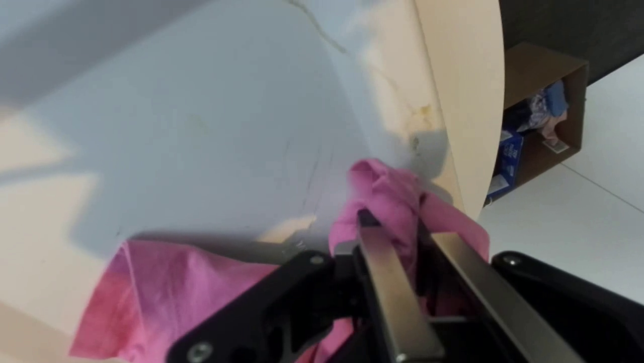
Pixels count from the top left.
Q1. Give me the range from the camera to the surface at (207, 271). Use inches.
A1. 7.0

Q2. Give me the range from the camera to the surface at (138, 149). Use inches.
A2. 6.2

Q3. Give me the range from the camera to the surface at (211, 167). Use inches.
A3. 6.8

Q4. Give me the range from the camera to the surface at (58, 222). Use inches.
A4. 6.4

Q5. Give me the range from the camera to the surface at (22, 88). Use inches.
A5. 5.3

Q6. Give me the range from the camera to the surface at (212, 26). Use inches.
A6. 5.7

